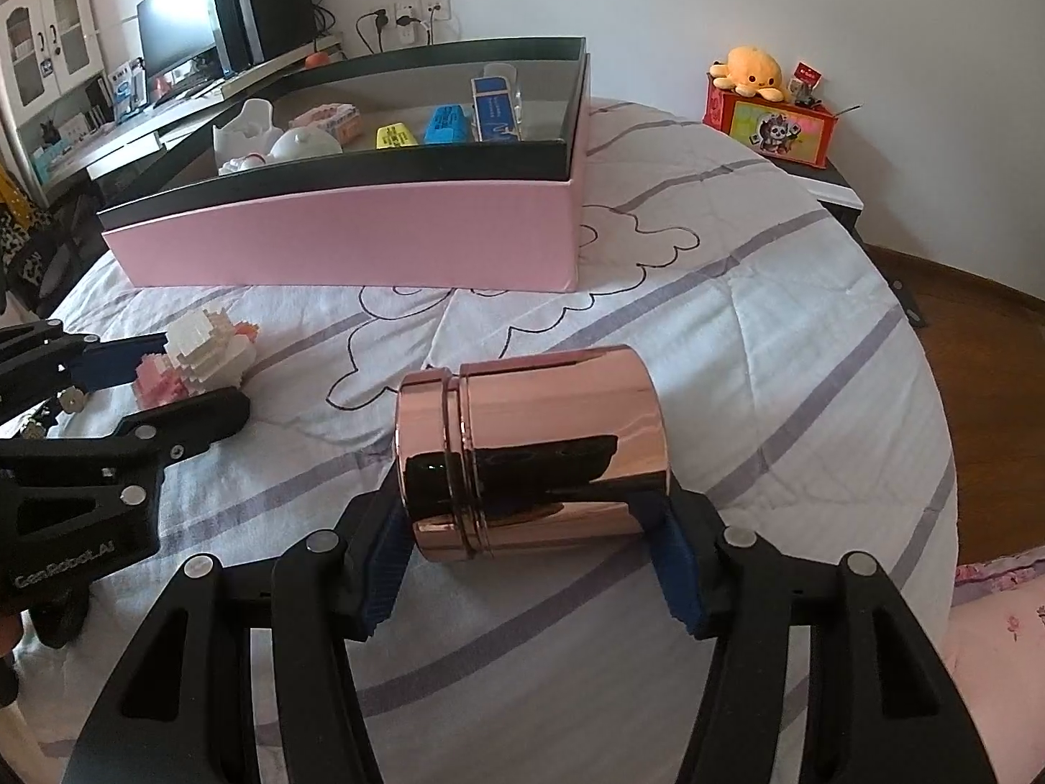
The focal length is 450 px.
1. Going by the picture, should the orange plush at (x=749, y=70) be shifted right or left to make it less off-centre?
Left
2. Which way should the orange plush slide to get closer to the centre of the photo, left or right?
Left
